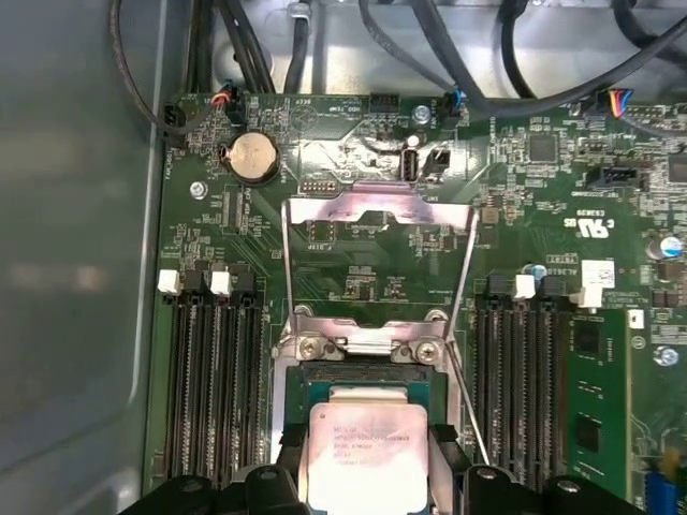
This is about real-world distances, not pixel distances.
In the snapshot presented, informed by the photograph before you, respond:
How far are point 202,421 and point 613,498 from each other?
0.465 feet

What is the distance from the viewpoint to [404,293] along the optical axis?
175mm

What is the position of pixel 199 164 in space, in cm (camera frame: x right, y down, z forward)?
(-6.0, -4.2, 18.1)

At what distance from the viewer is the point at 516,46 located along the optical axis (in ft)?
0.63

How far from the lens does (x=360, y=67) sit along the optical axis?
195 millimetres

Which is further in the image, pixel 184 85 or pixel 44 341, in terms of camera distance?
pixel 184 85

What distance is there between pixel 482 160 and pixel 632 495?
0.15 m

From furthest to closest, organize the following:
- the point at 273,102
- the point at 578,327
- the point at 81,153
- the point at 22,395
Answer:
the point at 273,102, the point at 578,327, the point at 81,153, the point at 22,395

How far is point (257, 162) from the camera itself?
17.6 centimetres

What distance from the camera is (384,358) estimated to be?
168 mm

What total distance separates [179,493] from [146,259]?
10.6cm

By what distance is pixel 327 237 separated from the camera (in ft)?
0.58

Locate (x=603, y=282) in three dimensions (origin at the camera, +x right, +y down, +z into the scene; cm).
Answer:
(10.8, 0.8, 17.3)

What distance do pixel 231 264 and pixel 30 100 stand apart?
0.281 ft

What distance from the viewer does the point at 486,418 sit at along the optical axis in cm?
16.9

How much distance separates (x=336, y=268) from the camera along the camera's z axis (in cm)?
17.6

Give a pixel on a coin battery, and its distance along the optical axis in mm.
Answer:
(249, 158), 176 mm

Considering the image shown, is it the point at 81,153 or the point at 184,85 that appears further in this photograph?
the point at 184,85

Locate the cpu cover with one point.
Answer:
(365, 205)

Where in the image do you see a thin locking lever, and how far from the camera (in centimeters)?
[473, 424], 16.9 centimeters
